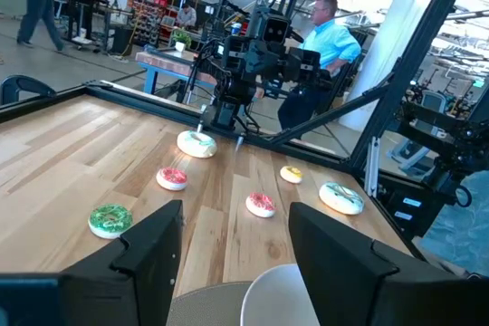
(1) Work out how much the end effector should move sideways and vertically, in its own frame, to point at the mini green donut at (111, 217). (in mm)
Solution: left: 130 mm, then down: 114 mm
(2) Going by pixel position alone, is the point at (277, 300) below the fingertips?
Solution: yep
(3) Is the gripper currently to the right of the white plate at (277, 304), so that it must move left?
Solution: nope
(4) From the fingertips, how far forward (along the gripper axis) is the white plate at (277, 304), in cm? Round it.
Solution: 11 cm
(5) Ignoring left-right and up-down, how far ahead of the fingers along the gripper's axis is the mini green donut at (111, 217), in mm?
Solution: 197 mm
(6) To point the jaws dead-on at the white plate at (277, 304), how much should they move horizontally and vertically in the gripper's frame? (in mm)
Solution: right: 45 mm, then down: 150 mm
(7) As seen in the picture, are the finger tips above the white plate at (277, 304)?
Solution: yep
